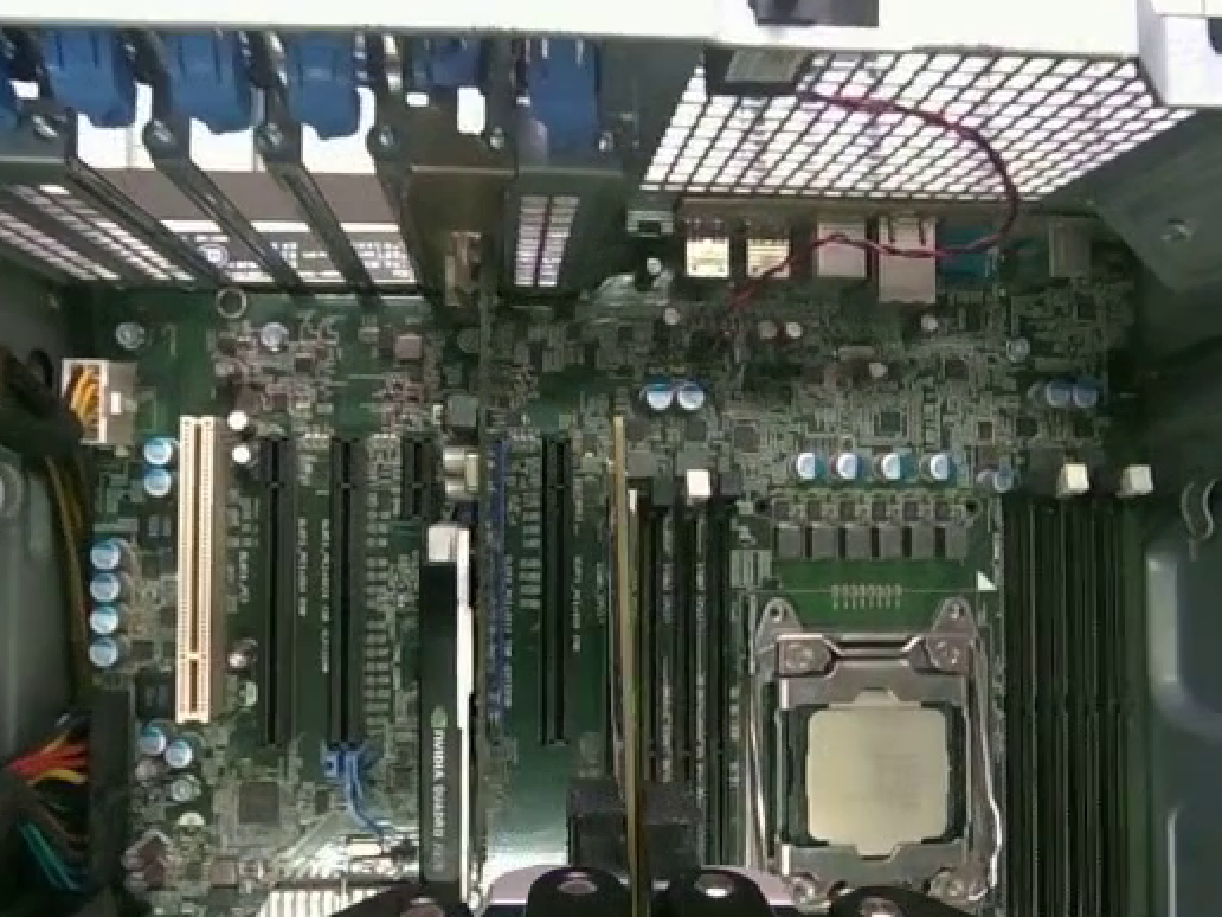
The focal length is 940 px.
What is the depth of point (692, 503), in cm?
27.4
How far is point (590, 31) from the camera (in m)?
0.134
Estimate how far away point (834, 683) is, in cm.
28.0
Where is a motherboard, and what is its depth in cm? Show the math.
Position in the image: (358, 579)
Opposite edges: (93, 642), (1006, 594)
Apparent span = √((1006 − 93)² + (642 − 594)²) = 914 px
Physical span ≈ 27.2 cm
Distance from the camera = focal length × physical span / apparent span = 940 × 27.2 / 914 = 28.0 cm
